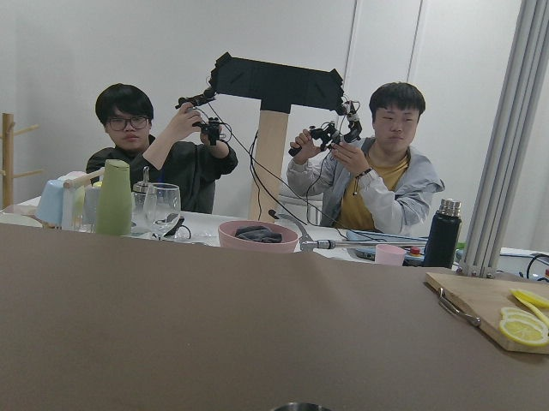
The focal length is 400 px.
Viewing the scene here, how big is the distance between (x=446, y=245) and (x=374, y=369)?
64.7 centimetres

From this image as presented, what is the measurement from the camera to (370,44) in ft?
8.428

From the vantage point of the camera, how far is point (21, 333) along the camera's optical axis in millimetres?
417

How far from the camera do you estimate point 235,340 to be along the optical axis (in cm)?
46.1

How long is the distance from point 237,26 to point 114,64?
783mm

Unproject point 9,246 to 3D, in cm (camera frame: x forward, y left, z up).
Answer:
(63.8, 42.7, -6.2)

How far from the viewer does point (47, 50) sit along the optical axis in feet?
7.707

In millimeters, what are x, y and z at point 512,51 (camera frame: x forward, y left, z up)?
(736, -441, 290)

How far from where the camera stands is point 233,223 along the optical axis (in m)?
1.013

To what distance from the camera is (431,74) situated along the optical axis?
2.655 meters

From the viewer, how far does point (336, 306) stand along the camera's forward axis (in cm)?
58.5

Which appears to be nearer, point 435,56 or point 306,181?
point 306,181

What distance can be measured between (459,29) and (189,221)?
2319mm

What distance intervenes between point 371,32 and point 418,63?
377mm

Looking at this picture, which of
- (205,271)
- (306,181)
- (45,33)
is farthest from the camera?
(45,33)

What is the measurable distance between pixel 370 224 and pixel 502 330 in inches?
44.07

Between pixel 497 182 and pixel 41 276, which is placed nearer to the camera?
pixel 41 276

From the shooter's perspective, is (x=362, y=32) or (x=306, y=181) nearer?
(x=306, y=181)

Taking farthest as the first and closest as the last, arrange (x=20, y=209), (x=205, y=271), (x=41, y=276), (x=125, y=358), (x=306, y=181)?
(x=306, y=181)
(x=20, y=209)
(x=205, y=271)
(x=41, y=276)
(x=125, y=358)

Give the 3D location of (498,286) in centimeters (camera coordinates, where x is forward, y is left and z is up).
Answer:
(72.4, -40.7, -14.3)

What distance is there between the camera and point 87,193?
0.870m

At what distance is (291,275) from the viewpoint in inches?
27.03

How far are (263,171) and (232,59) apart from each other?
1.226ft
